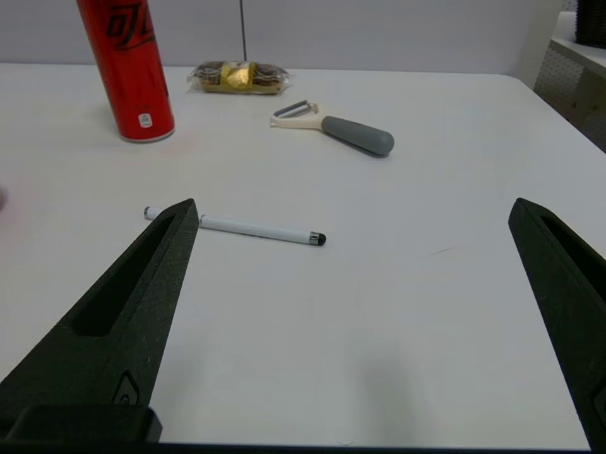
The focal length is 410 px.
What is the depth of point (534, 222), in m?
0.104
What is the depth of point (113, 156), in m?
0.392
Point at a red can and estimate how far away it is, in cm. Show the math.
Location: (118, 26)
Edge pixels: (100, 74), (160, 60)
Size in pixels = sqrt((160 - 100)**2 + (74 - 60)**2) = 62 px
Actual size ~ 5.4 cm
Distance from the camera = focal length * actual size / size in pixels = 410 * 5.4 / 62 = 35.7 cm
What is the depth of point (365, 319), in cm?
23.7
